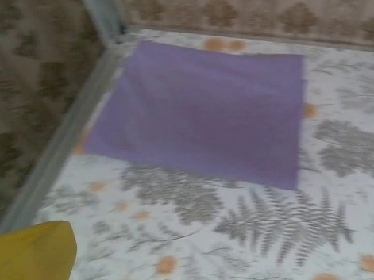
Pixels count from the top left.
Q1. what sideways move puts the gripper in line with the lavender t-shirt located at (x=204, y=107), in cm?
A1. The arm's lateral step to align the jaws with the lavender t-shirt located at (x=204, y=107) is 2.8 centimetres to the left.

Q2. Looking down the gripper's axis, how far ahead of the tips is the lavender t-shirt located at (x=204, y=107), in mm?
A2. Looking down the gripper's axis, the fingertips are behind the lavender t-shirt located at (x=204, y=107) by 337 millimetres.

